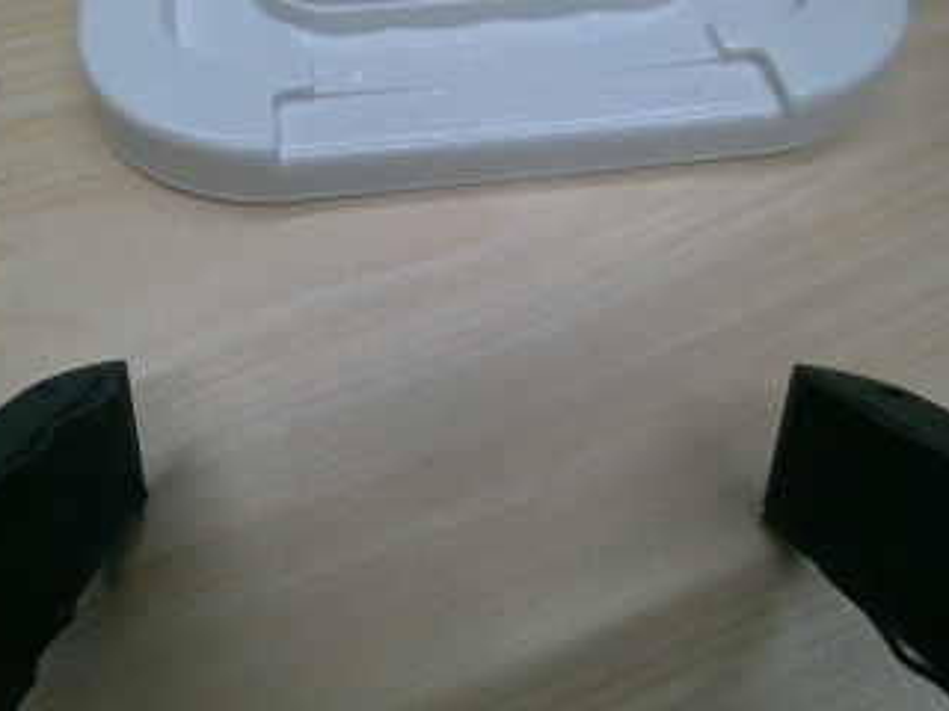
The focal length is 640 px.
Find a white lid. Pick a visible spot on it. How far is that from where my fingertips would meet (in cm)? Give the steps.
Where the fingertips would meet: at (455, 392), depth ≈ 11.2 cm
White lid: at (277, 99), depth ≈ 11.6 cm
Ahead = object depth - fingertip depth = 11.6 - 11.2 = 0.4 cm
Right of the fingertips ≈ -3.2 cm
Down from the fingertips ≈ -5.3 cm
Straight-line distance = sqrt(ahead^2 + right^2 + down^2) = sqrt(0.4^2 + (-3.2)^2 + (-5.3)^2) = 6.2 cm
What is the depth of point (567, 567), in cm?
9.2
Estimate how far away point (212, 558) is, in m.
0.093
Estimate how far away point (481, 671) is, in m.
0.086
